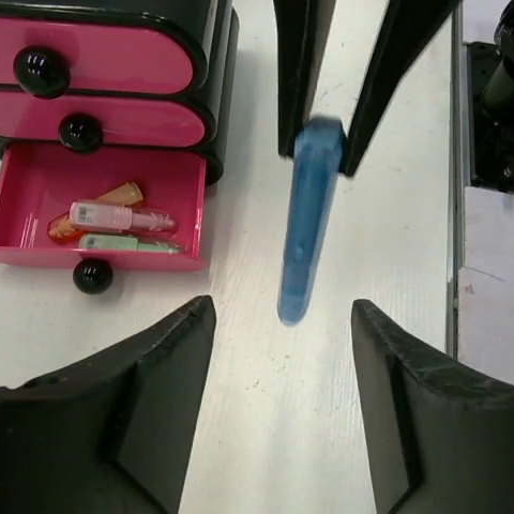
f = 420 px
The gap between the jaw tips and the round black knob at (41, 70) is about 22.1 centimetres.
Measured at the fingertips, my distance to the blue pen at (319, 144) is 6.1 centimetres.
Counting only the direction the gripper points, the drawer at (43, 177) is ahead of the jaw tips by 22.1 centimetres.
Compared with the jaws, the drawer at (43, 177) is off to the left.
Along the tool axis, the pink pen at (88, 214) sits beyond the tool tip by 16.7 centimetres.
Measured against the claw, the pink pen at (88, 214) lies left.
